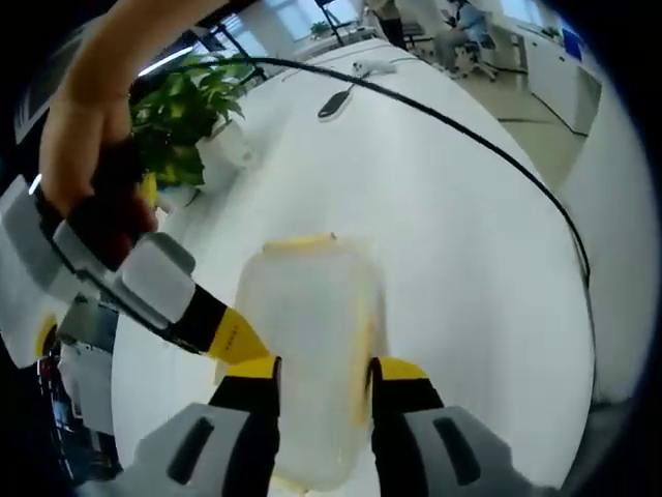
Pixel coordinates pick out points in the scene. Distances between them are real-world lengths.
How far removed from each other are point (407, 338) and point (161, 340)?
44.2cm

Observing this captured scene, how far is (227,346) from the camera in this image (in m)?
0.09

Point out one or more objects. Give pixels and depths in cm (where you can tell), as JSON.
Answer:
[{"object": "potted plant", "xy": [191, 115], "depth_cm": 27.6}, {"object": "round white table", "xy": [464, 312], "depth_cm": 15.2}, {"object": "yellow latch", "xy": [301, 245]}, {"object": "black cable", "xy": [479, 138]}, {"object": "clear plastic container", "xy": [305, 353]}]

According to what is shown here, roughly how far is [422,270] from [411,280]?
0.045ft

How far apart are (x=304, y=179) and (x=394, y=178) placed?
0.14 metres

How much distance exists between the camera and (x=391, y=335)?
0.17 metres

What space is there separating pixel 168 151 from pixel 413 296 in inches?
17.44

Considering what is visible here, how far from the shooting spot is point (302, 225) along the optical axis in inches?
10.83

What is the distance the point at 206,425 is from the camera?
0.04 meters

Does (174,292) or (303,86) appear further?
(303,86)

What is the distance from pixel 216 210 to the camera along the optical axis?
1.352ft

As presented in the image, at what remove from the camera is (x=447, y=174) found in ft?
0.70

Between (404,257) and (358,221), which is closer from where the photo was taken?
(404,257)

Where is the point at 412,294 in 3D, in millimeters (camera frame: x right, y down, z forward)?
(74, 34, 180)

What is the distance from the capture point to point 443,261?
0.18 m

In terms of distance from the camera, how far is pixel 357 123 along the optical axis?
0.34 metres

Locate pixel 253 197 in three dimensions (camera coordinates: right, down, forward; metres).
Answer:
(-0.132, -0.104, 0.362)

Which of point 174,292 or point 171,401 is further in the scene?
point 171,401
